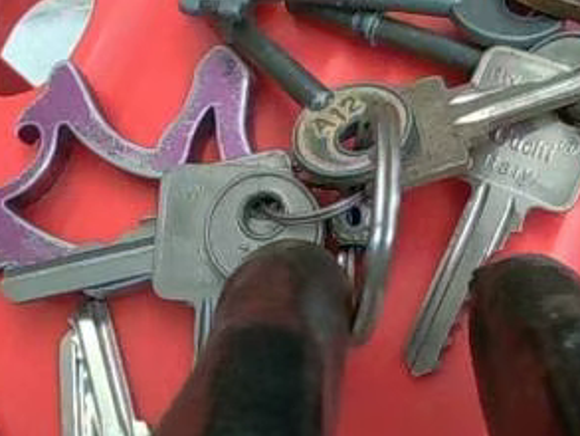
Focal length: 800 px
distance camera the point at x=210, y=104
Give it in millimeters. It's 138 millimeters away.
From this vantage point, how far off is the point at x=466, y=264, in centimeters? That's 12 centimeters.
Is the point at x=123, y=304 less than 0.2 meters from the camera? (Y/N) Y
